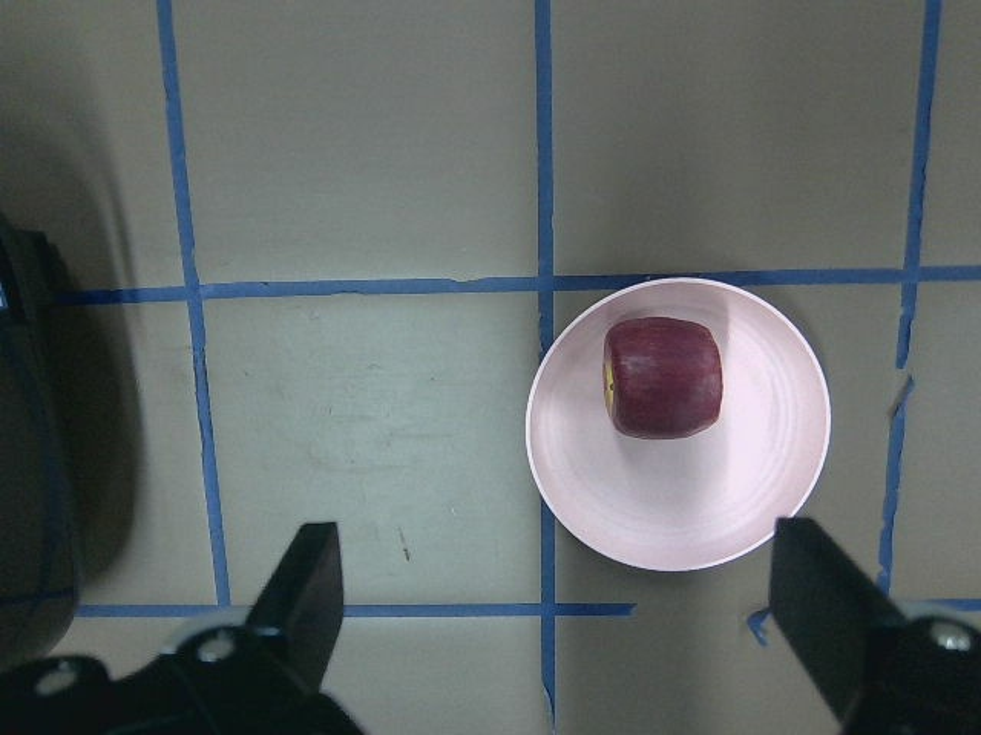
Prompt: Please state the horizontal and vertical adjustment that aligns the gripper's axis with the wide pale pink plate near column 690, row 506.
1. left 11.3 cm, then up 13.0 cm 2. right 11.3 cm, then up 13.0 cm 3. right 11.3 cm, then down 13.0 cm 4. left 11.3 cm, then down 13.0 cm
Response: 3. right 11.3 cm, then down 13.0 cm

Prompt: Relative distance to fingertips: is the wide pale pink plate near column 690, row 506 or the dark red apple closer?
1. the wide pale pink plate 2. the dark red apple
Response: 2. the dark red apple

